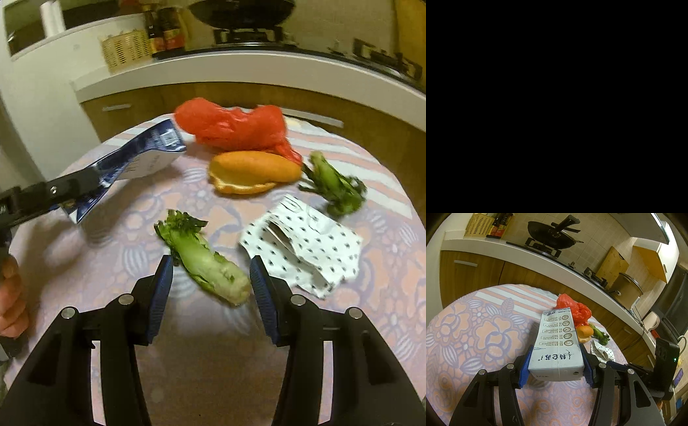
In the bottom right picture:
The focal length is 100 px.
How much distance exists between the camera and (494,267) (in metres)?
0.259

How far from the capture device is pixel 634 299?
1.946ft

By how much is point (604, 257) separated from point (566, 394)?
3.447 ft

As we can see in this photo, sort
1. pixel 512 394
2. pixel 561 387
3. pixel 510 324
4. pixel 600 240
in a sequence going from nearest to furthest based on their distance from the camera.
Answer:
pixel 512 394, pixel 561 387, pixel 510 324, pixel 600 240

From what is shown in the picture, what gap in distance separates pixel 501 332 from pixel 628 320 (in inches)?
25.07

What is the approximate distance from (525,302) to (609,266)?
0.934 meters

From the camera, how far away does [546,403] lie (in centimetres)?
10.5

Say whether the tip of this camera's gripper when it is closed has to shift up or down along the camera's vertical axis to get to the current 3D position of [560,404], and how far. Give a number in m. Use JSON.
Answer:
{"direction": "down", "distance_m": 0.088}

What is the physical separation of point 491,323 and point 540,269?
0.229 metres

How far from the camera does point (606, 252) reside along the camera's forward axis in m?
0.712

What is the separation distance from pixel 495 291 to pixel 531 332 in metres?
0.137

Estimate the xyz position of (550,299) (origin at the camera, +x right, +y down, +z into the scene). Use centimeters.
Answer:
(-2.0, -6.9, 30.8)

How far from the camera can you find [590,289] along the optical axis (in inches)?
13.82

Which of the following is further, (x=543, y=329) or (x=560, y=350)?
(x=543, y=329)

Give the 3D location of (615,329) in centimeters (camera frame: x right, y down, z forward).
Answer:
(36.7, 4.9, 55.5)

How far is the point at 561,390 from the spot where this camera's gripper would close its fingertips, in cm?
7.4

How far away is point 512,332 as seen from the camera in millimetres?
161

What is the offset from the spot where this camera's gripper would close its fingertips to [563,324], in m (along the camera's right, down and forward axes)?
(0.009, -0.031, 0.016)

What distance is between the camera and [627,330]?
1.904ft

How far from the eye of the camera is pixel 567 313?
0.170 m

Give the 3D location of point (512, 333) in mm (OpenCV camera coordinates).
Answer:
(-76, 19, 161)

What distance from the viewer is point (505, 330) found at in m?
0.155

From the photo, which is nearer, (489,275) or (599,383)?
(599,383)

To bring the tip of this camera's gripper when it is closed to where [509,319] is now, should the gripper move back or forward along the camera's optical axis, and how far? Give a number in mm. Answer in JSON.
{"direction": "forward", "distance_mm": 44}

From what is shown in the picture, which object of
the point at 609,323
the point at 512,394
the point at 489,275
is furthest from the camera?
the point at 609,323

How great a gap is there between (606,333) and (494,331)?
37.0 cm

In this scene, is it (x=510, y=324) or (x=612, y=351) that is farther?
(x=612, y=351)
